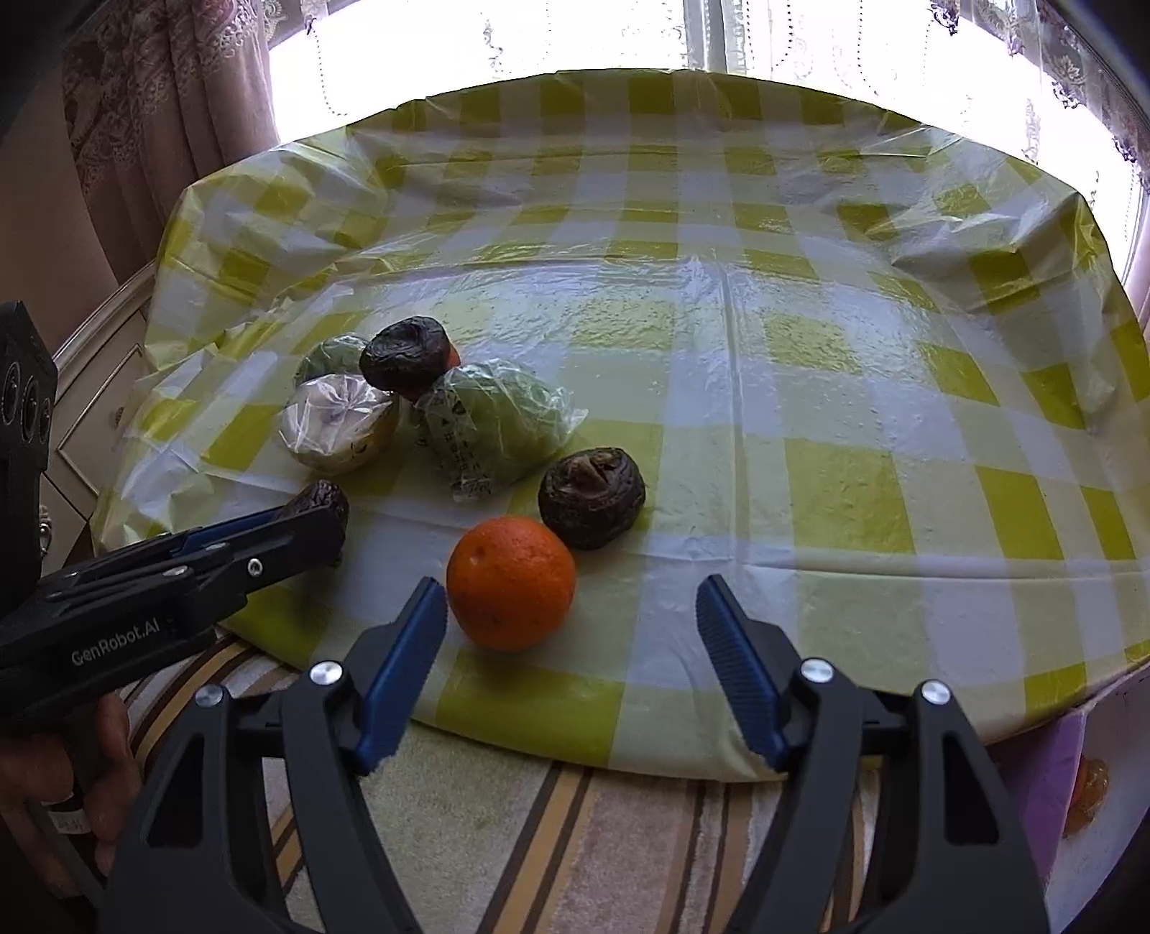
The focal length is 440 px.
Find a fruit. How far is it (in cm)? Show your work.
Pixel: (593, 494)
Opposite edges: (573, 454), (610, 540)
Apparent span = √((610 - 573)² + (540 - 454)²) = 94 px
Real span ≈ 3.2 cm
Distance from the camera = focal length · real span / apparent span = 440 · 3.2 / 94 = 15.0 cm
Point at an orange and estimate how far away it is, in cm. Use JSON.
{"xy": [509, 572], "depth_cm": 11.8}
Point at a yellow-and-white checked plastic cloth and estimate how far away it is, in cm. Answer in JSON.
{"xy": [860, 345], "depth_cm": 22.0}
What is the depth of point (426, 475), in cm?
18.9
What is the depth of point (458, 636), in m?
0.141
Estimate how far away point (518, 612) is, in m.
0.116
